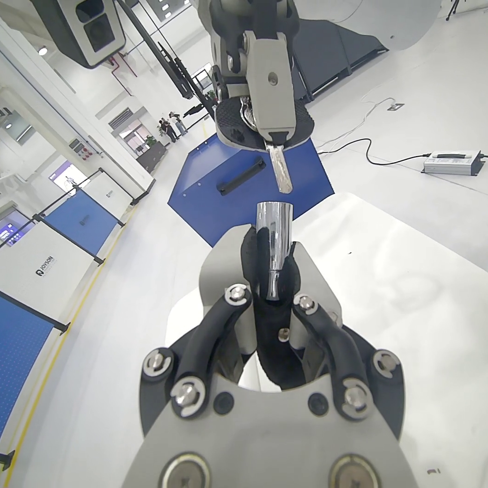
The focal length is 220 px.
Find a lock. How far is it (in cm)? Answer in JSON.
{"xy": [273, 240], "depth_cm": 11.1}
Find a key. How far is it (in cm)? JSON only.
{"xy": [279, 168], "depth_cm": 12.6}
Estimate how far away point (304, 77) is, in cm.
351.9
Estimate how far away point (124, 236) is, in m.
4.16
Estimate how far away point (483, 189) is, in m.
1.07
